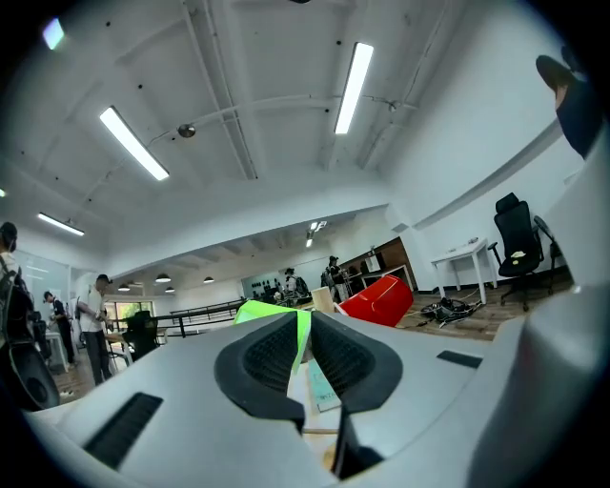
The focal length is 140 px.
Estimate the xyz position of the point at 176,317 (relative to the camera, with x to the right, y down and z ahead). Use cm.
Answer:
(-258.2, 155.1, 218.6)

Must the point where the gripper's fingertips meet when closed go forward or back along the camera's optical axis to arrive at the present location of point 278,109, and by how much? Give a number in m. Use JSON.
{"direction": "forward", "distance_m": 1.805}

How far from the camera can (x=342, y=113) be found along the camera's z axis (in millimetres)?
1683

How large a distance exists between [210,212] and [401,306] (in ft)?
11.92

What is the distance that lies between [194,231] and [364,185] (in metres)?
4.22

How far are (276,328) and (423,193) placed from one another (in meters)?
3.46

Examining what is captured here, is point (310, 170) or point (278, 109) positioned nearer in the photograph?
point (278, 109)

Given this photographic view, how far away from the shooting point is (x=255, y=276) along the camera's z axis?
472.0cm

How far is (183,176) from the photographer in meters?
2.50

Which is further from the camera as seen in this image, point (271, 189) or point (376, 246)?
point (376, 246)

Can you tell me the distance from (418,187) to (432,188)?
32.9 centimetres

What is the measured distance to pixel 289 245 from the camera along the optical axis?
5.22 m

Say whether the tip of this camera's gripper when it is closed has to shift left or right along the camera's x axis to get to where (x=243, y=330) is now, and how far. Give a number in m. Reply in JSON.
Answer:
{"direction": "left", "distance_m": 0.042}

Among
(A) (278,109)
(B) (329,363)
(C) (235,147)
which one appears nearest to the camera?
(B) (329,363)

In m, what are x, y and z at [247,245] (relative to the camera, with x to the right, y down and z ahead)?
(-1.970, 0.119, 4.894)

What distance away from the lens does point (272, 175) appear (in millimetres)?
3232

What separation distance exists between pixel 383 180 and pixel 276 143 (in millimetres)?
2844

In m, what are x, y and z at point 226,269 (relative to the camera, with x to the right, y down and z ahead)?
(-2.682, 0.950, 4.655)

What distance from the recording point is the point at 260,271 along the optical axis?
4849 mm

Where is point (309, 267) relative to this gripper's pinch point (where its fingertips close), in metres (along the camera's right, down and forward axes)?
(0.201, 0.858, 5.031)

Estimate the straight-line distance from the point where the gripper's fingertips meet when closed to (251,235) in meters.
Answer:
3.04

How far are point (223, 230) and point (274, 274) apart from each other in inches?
98.68

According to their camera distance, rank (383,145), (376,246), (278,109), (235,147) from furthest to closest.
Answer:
1. (376,246)
2. (383,145)
3. (235,147)
4. (278,109)

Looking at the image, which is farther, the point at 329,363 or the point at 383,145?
the point at 383,145

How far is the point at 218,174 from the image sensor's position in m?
2.88

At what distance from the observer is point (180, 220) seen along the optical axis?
109.66 inches

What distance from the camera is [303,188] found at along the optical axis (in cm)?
323.9
